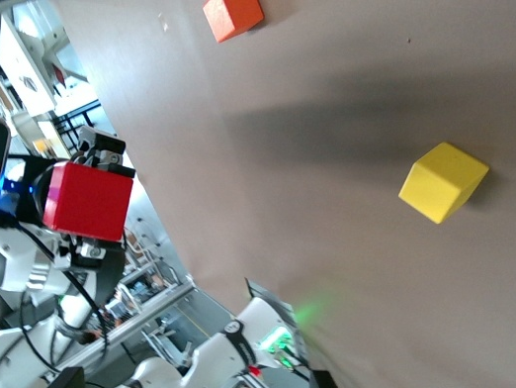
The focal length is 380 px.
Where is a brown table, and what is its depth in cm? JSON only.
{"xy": [302, 138], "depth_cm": 55.2}
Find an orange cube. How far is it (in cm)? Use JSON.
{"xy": [232, 17], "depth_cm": 47.8}
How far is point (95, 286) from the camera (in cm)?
41.7
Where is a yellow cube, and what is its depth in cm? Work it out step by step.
Position in the image: (442, 180)
Edge pixels: (420, 213), (463, 150)
Size in pixels = √((463 − 420)² + (213 − 150)²) = 76 px
True size ≈ 7.0 cm
Distance from the camera = focal length × true size ÷ size in pixels = 380 × 7.0 ÷ 76 = 35.0 cm
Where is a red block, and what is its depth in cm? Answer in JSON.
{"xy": [89, 201], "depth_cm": 30.1}
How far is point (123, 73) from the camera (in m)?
1.012
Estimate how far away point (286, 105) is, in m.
0.546
